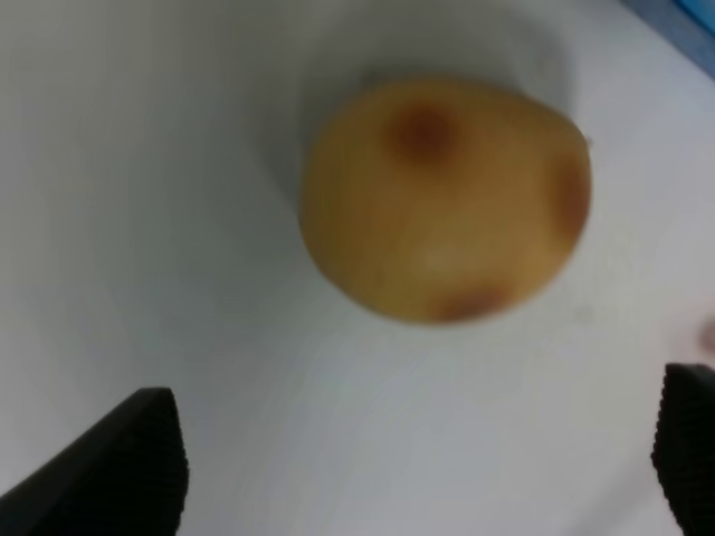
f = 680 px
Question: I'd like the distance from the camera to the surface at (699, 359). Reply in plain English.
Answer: It's 0.266 m away.

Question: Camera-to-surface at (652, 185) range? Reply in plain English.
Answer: Depth: 0.240 m.

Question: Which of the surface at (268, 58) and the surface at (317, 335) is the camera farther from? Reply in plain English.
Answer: The surface at (317, 335) is further.

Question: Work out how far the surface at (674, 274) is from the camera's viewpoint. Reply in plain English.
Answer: The surface at (674, 274) sits about 0.253 m away.

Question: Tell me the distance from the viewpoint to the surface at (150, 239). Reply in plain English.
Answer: Maybe 0.231 m.

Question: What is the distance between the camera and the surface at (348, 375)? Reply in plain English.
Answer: 0.258 m or so.

